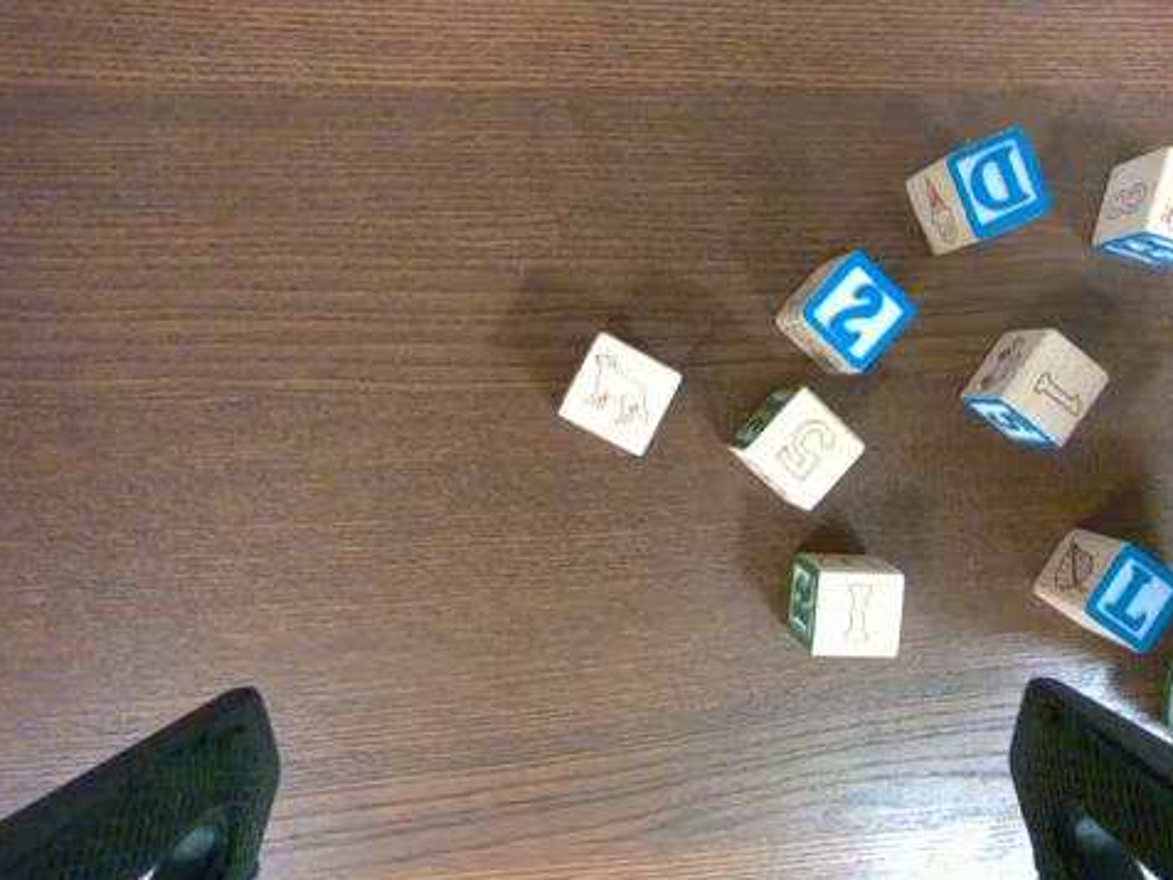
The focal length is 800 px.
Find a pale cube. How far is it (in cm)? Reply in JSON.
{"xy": [624, 385], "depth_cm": 25.8}
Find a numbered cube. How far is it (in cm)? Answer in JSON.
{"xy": [799, 447], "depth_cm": 26.6}
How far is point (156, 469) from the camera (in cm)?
27.2
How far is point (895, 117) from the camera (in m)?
0.29
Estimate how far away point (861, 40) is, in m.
0.29
